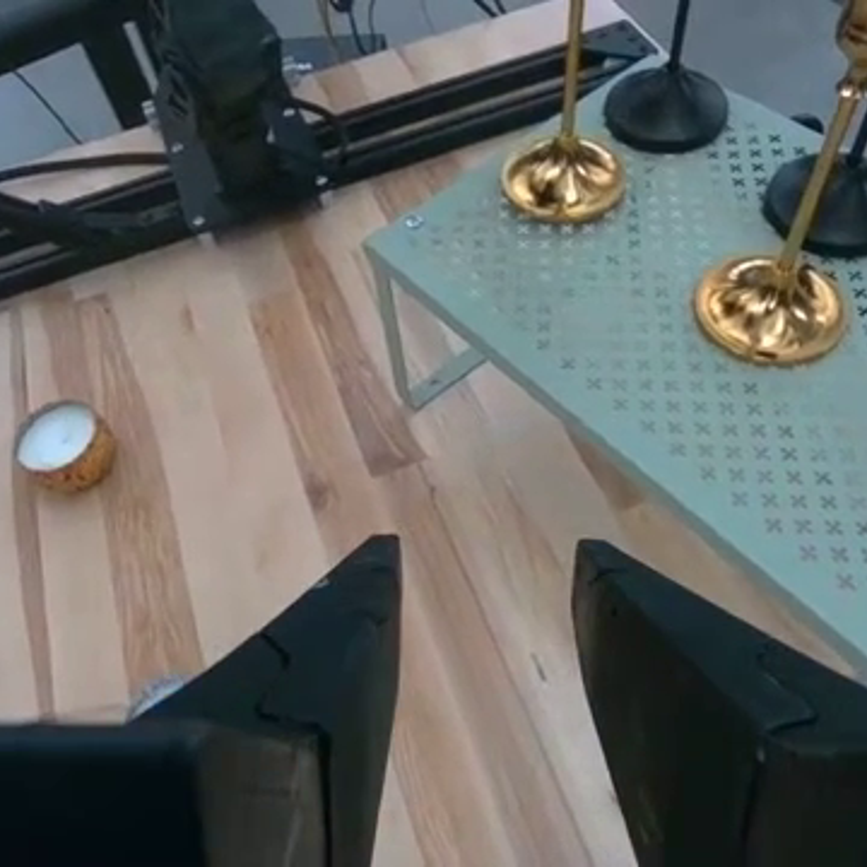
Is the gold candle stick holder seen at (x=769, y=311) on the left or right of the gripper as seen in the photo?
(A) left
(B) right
(B)
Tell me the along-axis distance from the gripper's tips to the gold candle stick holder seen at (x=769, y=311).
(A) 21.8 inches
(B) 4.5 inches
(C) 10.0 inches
(C)
